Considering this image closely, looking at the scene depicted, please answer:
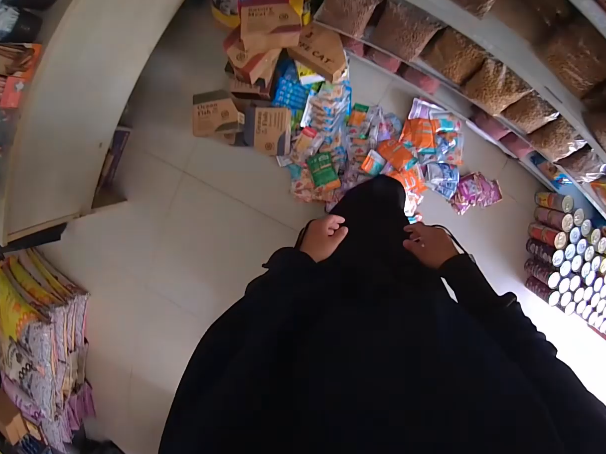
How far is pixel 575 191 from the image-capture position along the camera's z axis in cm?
83.1

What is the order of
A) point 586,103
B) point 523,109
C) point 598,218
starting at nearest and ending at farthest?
point 586,103, point 523,109, point 598,218

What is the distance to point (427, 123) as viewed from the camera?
105.2 centimetres

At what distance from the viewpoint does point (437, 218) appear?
1.136 metres

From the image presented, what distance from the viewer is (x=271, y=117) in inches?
39.60

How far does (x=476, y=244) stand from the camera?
1148mm

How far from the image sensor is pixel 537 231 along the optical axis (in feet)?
3.361

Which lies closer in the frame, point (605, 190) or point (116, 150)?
point (605, 190)

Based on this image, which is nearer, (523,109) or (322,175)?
(523,109)

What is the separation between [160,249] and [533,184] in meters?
1.608

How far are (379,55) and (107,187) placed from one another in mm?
1238

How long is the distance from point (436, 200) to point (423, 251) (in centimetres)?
71.7

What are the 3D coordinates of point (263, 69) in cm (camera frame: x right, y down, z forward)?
(-14.4, -52.2, 92.4)

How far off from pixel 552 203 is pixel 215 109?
1.327 meters

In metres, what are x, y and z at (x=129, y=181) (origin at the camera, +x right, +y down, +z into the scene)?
(-0.760, -0.212, 1.186)

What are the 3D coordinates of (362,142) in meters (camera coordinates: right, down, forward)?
(0.209, -0.306, 1.073)

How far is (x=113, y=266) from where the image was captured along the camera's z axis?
1.235 metres

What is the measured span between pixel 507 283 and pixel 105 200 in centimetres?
185.2

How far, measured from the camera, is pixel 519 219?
1.083m

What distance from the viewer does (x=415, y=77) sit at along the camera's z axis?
0.902 m

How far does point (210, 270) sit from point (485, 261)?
3.793ft

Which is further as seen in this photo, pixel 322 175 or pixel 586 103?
pixel 322 175

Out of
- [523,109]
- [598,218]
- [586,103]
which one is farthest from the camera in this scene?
[598,218]
